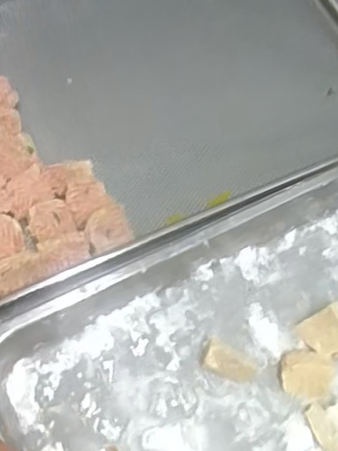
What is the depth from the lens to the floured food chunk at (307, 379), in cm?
59.9
